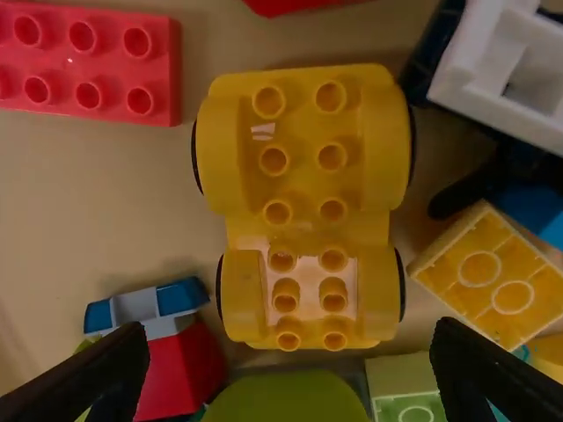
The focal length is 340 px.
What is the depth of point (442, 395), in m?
0.088
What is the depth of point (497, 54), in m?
0.061
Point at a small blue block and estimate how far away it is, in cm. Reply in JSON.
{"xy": [185, 294], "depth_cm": 13.1}
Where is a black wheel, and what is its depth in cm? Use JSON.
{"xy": [194, 151], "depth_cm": 9.9}
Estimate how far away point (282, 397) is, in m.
0.126
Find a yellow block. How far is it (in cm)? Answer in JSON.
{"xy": [303, 149], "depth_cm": 9.9}
